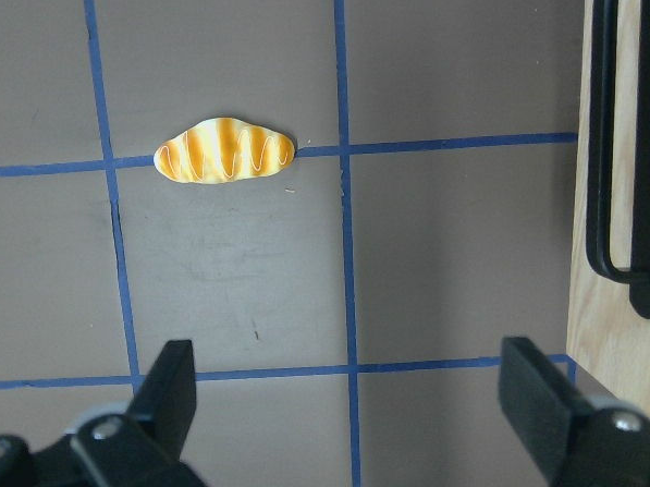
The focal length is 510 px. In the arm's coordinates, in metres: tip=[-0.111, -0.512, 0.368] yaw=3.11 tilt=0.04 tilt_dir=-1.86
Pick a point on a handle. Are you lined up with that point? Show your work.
Handle: pixel (604, 12)
Where the gripper would land: (326, 202)
Gap right in the picture ≈ 0.173 m
Gap up in the picture ≈ 0.140 m
Picture right, in the arm's axes = (cos(yaw), sin(yaw)) = (cos(3.11), sin(3.11)) = (-1.000, 0.032)
Picture up, in the arm's axes = (-sin(yaw), cos(yaw)) = (-0.032, -1.000)
Move = gap right * picture right + gap up * picture up = 0.173 * (-1.000, 0.032) + 0.140 * (-0.032, -1.000) = (-0.177, -0.134) m
New position = tip + move = (-0.111, -0.512) + (-0.177, -0.134) = (-0.288, -0.646) m
Length of the move = sqrt((-0.177)^2 + (-0.134)^2) = 0.222 m
Lined up (within 0.02 m)? 0.222 >= 0.02, so no
